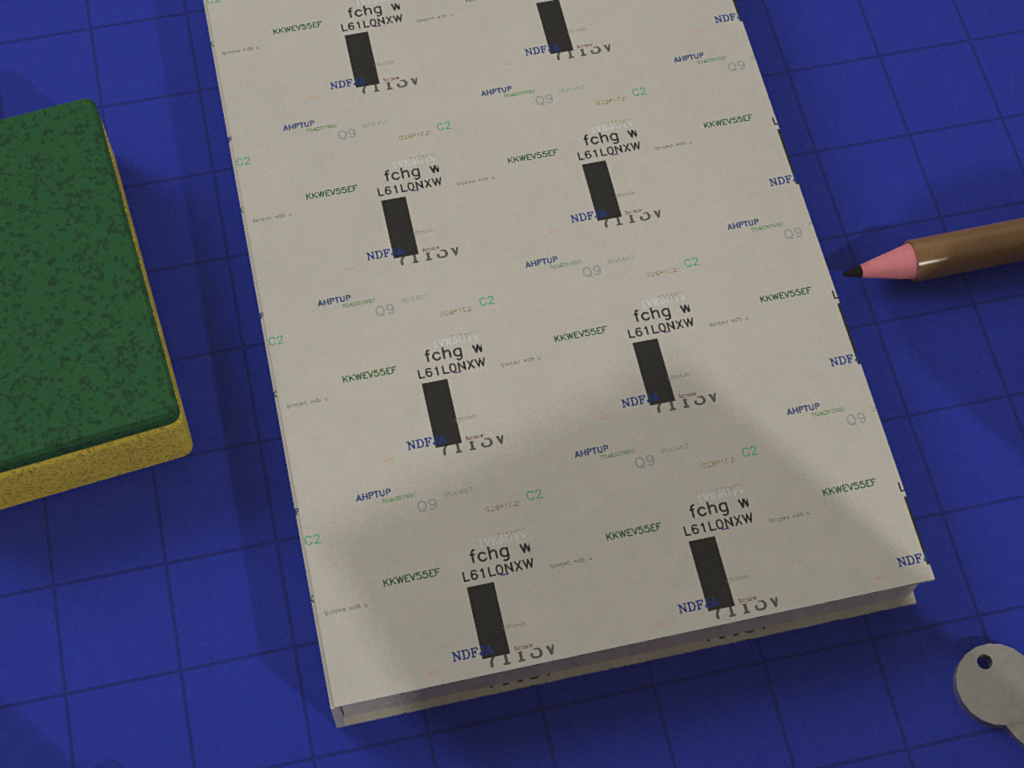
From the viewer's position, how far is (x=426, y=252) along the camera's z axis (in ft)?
1.49

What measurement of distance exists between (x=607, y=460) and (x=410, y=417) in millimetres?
52

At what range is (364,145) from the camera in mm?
469

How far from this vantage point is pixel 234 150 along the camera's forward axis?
1.533 feet

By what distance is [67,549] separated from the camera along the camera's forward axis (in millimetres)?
438

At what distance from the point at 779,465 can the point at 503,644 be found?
0.09 m

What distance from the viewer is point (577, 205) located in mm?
462

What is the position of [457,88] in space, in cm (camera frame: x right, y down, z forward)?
(-1.6, -8.5, 47.8)

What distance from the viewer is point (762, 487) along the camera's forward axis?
1.402 ft

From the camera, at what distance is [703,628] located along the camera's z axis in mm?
411

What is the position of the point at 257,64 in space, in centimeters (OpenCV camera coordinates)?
(-7.3, -9.2, 48.0)

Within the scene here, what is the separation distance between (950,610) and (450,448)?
5.41 inches

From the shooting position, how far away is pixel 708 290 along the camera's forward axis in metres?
0.45

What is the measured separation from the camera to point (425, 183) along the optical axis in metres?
0.46

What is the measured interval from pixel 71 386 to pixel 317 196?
0.09m

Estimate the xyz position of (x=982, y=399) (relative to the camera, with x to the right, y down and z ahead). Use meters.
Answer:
(0.130, 0.004, 0.462)

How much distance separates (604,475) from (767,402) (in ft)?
0.16

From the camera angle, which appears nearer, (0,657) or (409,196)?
(0,657)

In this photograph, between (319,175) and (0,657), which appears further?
(319,175)

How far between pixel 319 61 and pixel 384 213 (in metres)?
0.06

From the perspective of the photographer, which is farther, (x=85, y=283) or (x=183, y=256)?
(x=183, y=256)
